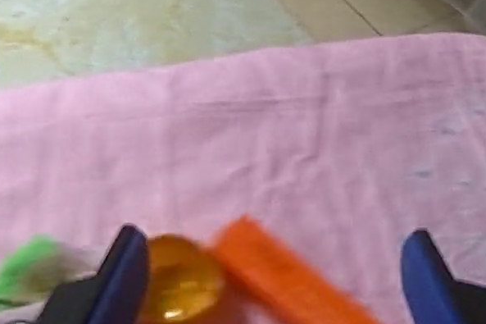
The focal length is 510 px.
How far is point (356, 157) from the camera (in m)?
0.275
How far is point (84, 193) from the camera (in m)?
0.236
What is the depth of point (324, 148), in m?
0.275
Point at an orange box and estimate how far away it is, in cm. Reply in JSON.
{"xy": [296, 292], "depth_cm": 20.3}
